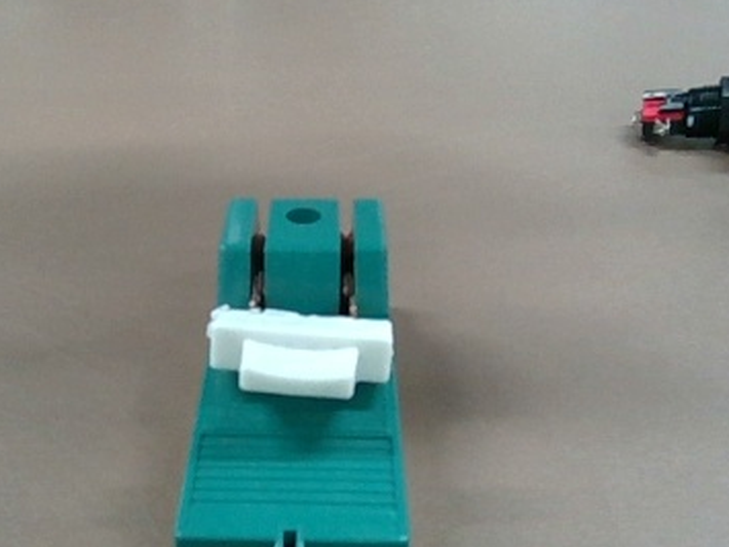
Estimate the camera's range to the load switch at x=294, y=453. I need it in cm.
15.8 centimetres
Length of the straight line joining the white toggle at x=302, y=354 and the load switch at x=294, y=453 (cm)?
2.0 centimetres
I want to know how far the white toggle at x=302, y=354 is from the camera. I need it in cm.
16.3 centimetres
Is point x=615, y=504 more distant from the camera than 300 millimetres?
no
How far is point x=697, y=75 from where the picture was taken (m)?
0.467 metres
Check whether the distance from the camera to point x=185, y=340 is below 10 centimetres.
no
